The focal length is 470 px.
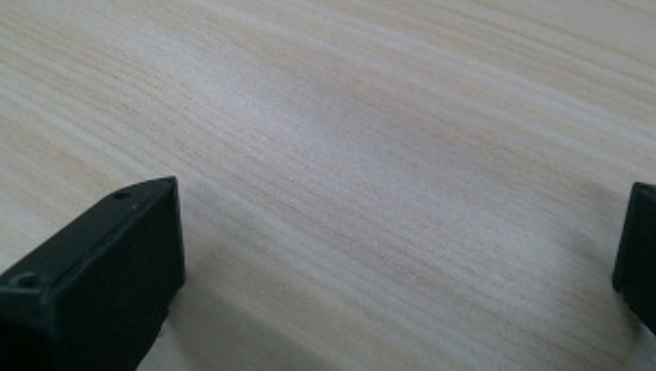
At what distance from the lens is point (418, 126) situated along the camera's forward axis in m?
0.116

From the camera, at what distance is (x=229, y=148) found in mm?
115

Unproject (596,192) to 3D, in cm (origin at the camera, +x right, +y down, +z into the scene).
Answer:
(6.2, 0.2, 10.6)

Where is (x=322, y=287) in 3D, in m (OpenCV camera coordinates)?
(-0.001, 0.021, 0.101)

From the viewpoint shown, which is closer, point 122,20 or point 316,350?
point 316,350

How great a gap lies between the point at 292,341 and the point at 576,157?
78 mm

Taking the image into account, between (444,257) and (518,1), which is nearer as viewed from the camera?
(444,257)

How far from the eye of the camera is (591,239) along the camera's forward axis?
0.102 m

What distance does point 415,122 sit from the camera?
0.116 m

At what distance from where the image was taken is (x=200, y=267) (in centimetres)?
10.4

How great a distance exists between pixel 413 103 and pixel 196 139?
0.179ft

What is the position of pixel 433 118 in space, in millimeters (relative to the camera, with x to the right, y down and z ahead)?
(26, -17, 116)

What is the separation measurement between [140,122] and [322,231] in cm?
5.4

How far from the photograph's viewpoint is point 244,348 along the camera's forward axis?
0.317ft

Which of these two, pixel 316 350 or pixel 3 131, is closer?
pixel 316 350

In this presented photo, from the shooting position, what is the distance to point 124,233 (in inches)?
2.53

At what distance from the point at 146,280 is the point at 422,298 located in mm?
55

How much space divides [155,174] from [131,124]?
16mm

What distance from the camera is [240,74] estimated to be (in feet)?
0.408

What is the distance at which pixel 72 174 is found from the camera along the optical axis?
11.4cm
